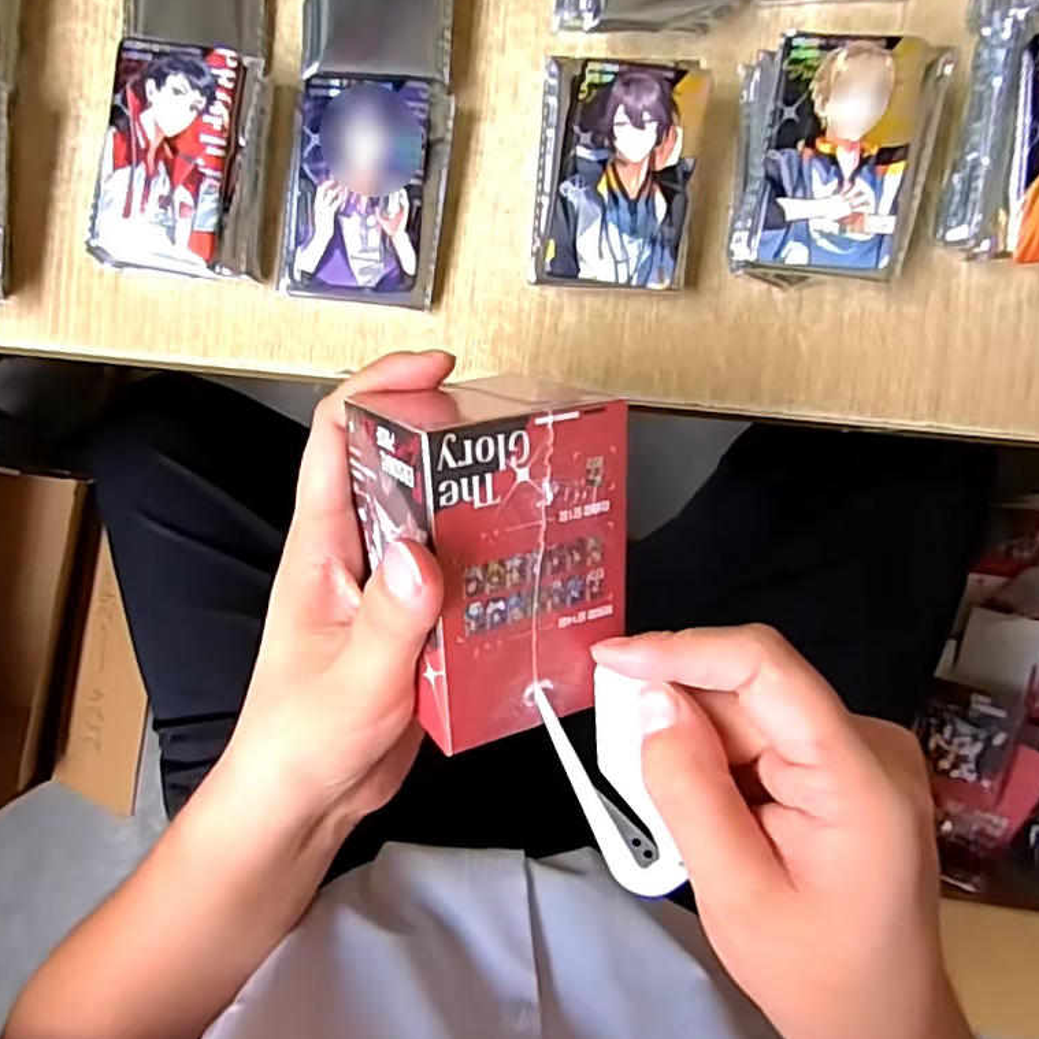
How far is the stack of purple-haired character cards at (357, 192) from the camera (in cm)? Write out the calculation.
Endpoints: (380, 78), (353, 301)
True size ≈ 9.7 cm
Apparent size = √((380 − 353)² + (301 − 78)²) = 225 px
Focal length ≈ 780 px
Depth = focal length × true size / apparent size = 780 × 9.7 / 225 = 33.6 cm
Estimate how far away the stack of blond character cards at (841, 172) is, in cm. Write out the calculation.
Endpoints: (839, 34), (839, 278)
True size ≈ 10.0 cm
Apparent size = 278 − 34 = 244 px
Depth = focal length × true size / apparent size = 780 × 10.0 / 244 = 32.0 cm
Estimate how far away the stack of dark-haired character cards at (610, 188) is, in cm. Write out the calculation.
Endpoints: (621, 60), (621, 288)
True size ≈ 9.6 cm
Apparent size = 288 − 60 = 228 px
Depth = focal length × true size / apparent size = 780 × 9.6 / 228 = 32.8 cm
